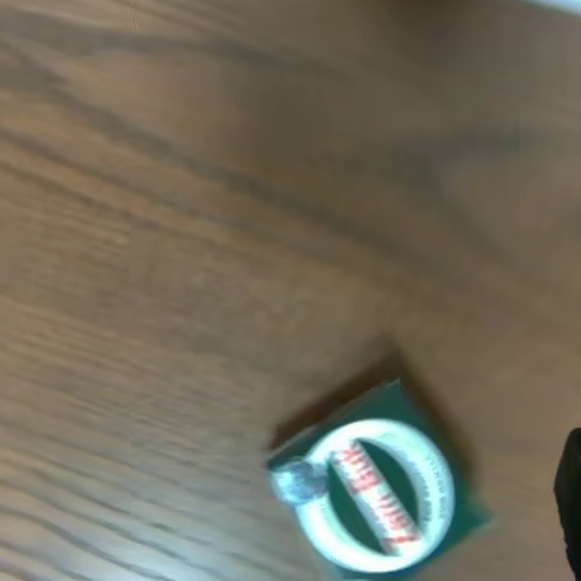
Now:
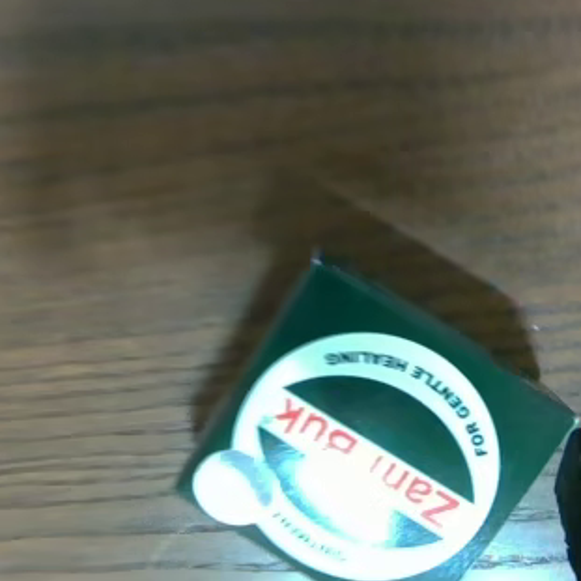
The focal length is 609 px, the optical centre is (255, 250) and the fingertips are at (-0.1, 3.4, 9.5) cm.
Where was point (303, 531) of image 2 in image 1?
[333, 526]
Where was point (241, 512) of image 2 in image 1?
[300, 497]
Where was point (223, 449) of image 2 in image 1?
[300, 455]
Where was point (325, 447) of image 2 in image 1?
[360, 478]
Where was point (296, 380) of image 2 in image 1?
[359, 435]
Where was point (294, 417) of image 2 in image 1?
[351, 454]
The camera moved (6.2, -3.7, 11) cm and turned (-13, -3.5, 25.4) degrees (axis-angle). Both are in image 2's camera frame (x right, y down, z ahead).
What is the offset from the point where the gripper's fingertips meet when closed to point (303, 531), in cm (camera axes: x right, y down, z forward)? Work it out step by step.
Same point in image 1: (333, 526)
Lens distortion: small
Without the rotation = (333, 526) rotated by (13, 3.5, -25.4) degrees = (441, 316)
Parallax in y = 316 - 531 = -215 px
Pixels from centre = 316 - 250 = 66 px
Depth = (focal length * move down - pixels from centre * move ahead) / parallax = (609 * (-3.7) - 66 * 11) / (-215) = (-2253.3 - 726) / (-215) = -2979.3 / (-215) = 13.9 cm
Right of the camera = (x - centre x) * depth / focal length = (303 - 255) * 13.9 / 609 = 1.1 cm
Down from the camera = (y - centre y) * depth / focal length = (531 - 250) * 13.9 / 609 = 6.4 cm
From the fingertips = (right, down, depth) - fingertips = (1.1, 6.4, 13.9) - (-0.1, 3.4, 9.5) = (1.2, 3.0, 4.4) cm
If I closed now, would that point be between the fingertips? no
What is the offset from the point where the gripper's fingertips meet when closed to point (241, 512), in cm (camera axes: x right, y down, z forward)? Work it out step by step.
Same point in image 1: (300, 497)
Lens distortion: small
Without the rotation = (300, 497) rotated by (13, 3.5, -25.4) degrees = (401, 305)
Parallax in y = 305 - 512 = -207 px
Pixels from centre = 305 - 250 = 55 px
Depth = (focal length * move down - pixels from centre * move ahead) / parallax = (609 * (-3.7) - 55 * 11) / (-207) = (-2253.3 - 605) / (-207) = -2858.3 / (-207) = 13.8 cm
Right of the camera = (x - centre x) * depth / focal length = (241 - 255) * 13.8 / 609 = -0.3 cm
Down from the camera = (y - centre y) * depth / focal length = (512 - 250) * 13.8 / 609 = 5.9 cm
From the fingertips = (right, down, depth) - fingertips = (-0.3, 5.9, 13.8) - (-0.1, 3.4, 9.5) = (-0.2, 2.5, 4.3) cm
If I closed now, would that point be between the fingertips? no
